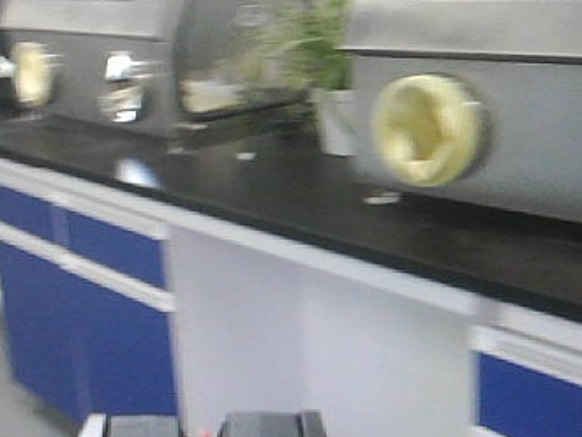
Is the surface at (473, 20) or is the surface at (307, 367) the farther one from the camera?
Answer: the surface at (307, 367)
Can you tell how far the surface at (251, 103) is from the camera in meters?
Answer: 1.84 meters
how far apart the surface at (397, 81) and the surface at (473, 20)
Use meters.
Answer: 0.14 meters
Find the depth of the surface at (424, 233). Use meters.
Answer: 1.19 meters
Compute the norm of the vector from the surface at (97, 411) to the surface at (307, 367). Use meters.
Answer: 0.47 meters
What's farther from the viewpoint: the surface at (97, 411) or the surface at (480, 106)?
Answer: the surface at (97, 411)
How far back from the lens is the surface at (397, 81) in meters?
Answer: 1.23 meters
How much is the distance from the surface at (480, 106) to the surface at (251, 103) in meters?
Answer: 0.77 meters
